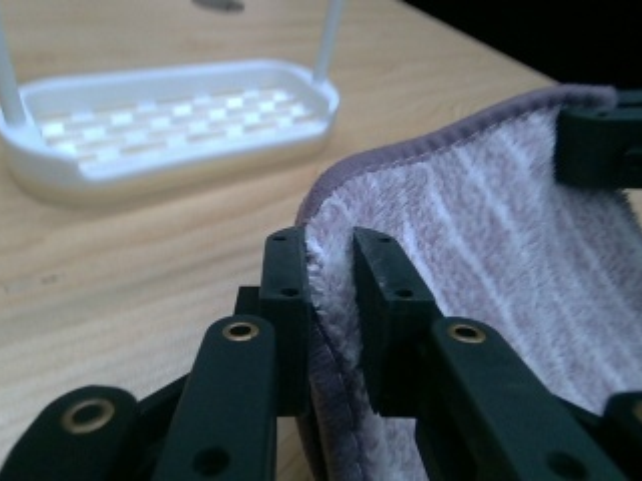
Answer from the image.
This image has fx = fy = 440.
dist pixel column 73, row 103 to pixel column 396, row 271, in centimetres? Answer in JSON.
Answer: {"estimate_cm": 18.8}
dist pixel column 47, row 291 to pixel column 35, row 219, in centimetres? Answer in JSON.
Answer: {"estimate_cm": 3.8}
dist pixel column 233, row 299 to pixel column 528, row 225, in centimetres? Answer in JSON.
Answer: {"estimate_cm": 10.1}
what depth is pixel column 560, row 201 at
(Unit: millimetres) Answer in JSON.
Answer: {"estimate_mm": 142}
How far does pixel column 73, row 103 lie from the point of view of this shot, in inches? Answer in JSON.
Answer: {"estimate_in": 7.7}
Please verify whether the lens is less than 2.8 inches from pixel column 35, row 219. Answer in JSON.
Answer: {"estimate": false}
